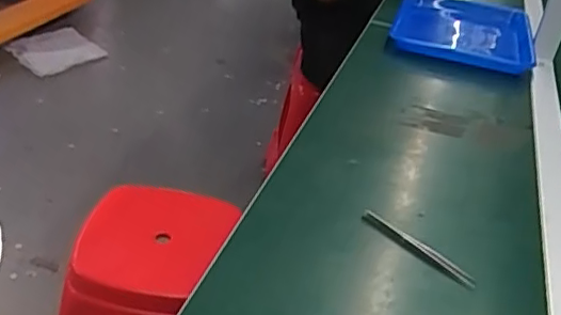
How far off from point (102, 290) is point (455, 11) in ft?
2.816

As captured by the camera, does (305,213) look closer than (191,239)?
Yes

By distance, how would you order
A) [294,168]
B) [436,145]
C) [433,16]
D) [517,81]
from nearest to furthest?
[294,168] < [436,145] < [517,81] < [433,16]

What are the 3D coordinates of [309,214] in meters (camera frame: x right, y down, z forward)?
(0.030, 0.059, 0.650)

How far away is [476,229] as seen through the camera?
2.243 ft

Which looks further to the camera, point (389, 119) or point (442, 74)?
point (442, 74)

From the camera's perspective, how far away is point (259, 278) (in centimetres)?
55.8

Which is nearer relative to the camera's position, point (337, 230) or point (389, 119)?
point (337, 230)

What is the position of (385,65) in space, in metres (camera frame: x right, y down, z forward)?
(0.171, -0.150, 1.023)

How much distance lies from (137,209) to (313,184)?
425mm

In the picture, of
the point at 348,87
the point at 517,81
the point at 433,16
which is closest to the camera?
the point at 348,87

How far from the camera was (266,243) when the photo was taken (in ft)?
1.973

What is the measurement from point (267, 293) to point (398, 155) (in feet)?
1.036

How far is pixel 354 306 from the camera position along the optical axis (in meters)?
0.541

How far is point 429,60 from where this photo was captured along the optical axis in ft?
3.453

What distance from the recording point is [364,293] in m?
0.555

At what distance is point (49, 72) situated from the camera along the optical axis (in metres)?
2.251

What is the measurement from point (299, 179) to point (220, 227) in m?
0.344

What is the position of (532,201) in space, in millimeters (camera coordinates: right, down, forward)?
(285, 49, 715)

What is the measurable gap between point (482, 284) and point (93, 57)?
199.7cm

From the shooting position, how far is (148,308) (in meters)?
0.921

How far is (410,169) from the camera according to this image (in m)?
0.765

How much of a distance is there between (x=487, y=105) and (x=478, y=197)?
26.5 cm
